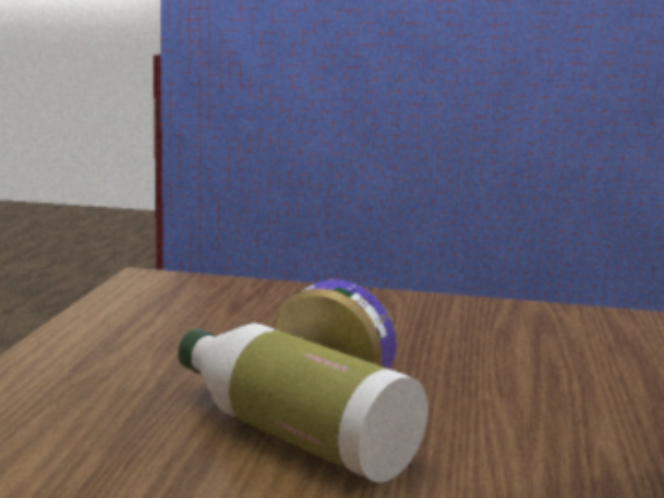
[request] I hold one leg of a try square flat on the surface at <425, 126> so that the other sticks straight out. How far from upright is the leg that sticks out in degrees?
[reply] 90°
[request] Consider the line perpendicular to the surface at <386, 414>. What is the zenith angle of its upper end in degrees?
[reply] 90°
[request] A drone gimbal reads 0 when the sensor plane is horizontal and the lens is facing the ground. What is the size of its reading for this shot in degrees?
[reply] 76°
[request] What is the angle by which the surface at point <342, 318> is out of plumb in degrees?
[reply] 1°
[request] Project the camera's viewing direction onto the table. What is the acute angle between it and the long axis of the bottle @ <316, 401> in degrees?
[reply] 49°
